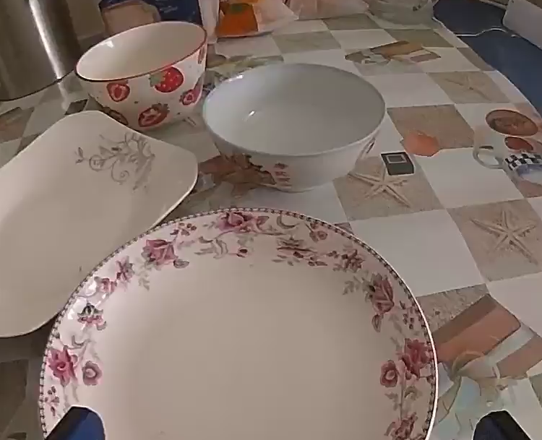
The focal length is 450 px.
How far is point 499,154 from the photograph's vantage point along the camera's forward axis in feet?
1.03

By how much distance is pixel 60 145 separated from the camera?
328mm

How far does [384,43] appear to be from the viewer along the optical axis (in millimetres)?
460

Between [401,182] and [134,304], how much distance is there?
19.1 cm

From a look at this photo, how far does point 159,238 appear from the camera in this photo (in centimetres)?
23.8

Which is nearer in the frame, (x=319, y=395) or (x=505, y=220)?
(x=319, y=395)

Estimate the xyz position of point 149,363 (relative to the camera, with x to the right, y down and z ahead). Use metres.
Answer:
(-0.062, 0.070, 0.208)

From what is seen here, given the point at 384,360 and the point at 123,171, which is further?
the point at 123,171

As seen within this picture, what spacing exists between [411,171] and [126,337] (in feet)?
0.71

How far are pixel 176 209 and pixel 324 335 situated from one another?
0.14 meters

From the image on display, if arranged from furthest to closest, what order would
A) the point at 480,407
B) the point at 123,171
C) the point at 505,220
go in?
the point at 123,171 > the point at 505,220 > the point at 480,407

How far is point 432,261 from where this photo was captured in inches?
9.75

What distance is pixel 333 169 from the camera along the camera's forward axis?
0.820ft

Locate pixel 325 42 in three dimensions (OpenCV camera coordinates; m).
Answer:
(0.059, -0.200, 0.467)

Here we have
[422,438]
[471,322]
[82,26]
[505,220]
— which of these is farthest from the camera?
[82,26]

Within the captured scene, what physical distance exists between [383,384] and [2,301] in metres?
0.22

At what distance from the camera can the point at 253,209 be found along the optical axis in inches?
9.51

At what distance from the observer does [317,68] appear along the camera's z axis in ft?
1.02

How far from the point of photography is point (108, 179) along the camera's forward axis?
31.1cm

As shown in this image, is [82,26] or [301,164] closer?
[301,164]

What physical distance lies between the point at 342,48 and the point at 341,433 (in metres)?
0.40

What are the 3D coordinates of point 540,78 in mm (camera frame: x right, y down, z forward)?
(295, -168, 412)

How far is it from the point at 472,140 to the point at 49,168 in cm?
33.7
